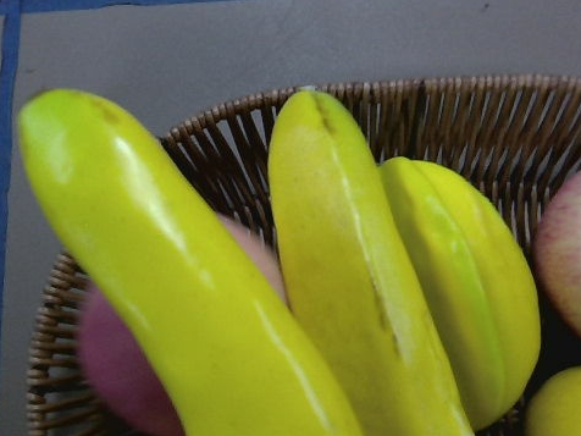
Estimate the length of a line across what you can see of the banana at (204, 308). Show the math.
Actual size ~ 3.2 cm
Edges: (140, 344), (262, 276)
Apparent size = sqrt((262 - 140)**2 + (344 - 276)**2) = 140 px
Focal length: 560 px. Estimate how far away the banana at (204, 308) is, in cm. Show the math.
Distance from the camera = focal length * actual size / apparent size = 560 * 3.2 / 140 = 12.8 cm
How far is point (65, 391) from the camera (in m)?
0.23
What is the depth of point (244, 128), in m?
0.24
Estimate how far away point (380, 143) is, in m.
0.24
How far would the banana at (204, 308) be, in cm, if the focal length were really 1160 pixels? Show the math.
Distance from the camera = focal length * actual size / apparent size = 1160 * 3.2 / 140 = 26.5 cm
